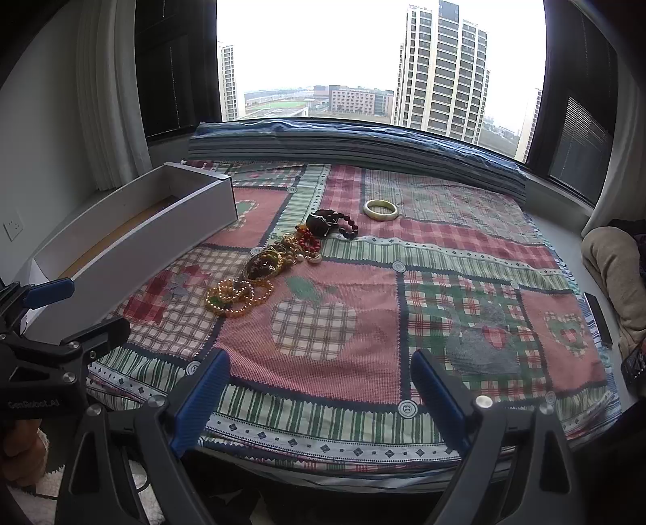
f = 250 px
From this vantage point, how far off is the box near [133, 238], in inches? That's 12.3 inches.
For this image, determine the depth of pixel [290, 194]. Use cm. Approximately 58.3 centimeters.
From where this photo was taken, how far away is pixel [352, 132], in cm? It's roughly 66.1 centimeters from the lens.
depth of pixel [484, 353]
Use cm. 28.0 centimeters from the camera.
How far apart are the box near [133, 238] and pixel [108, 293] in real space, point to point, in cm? It comes to 10.5 centimeters.
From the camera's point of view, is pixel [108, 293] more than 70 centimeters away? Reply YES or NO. NO
